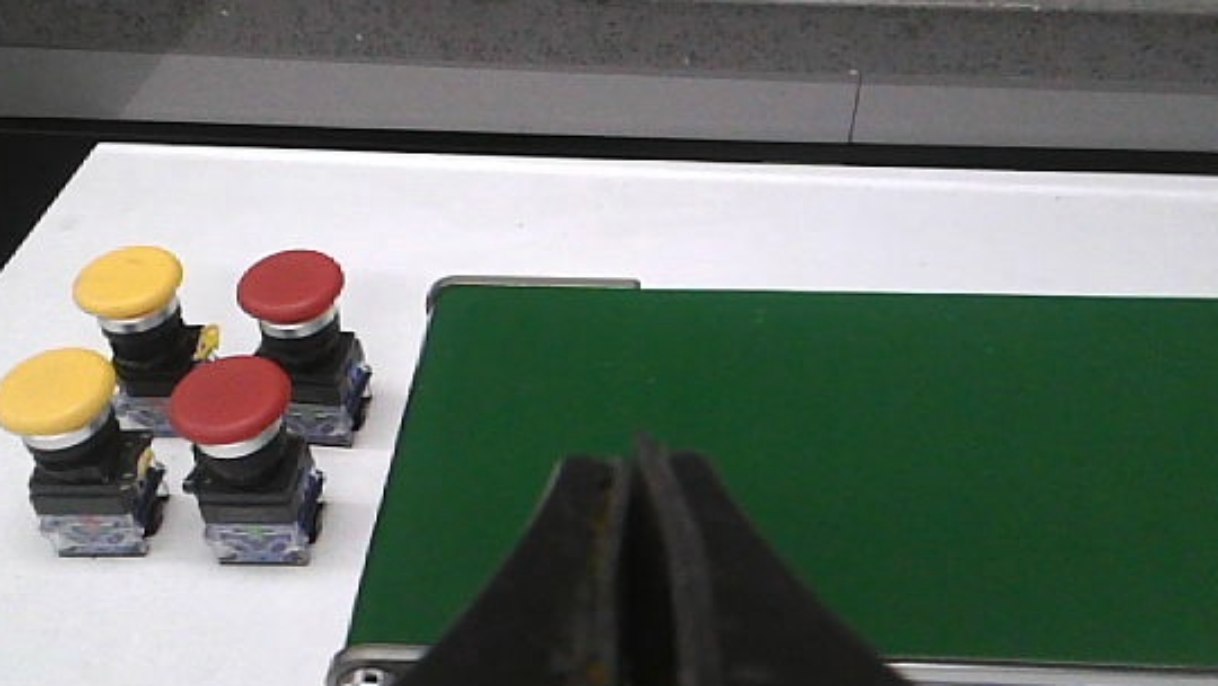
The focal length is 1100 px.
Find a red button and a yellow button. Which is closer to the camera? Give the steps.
Red button: at (289, 287), depth ≈ 40.4 cm
Yellow button: at (53, 391), depth ≈ 36.3 cm
Compare the depths: 36.3 < 40.4
Closer to the camera: yellow button
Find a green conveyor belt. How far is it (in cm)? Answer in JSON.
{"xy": [1007, 479], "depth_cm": 34.3}
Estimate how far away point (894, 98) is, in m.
0.570
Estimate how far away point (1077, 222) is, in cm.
55.5
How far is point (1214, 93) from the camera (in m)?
0.553
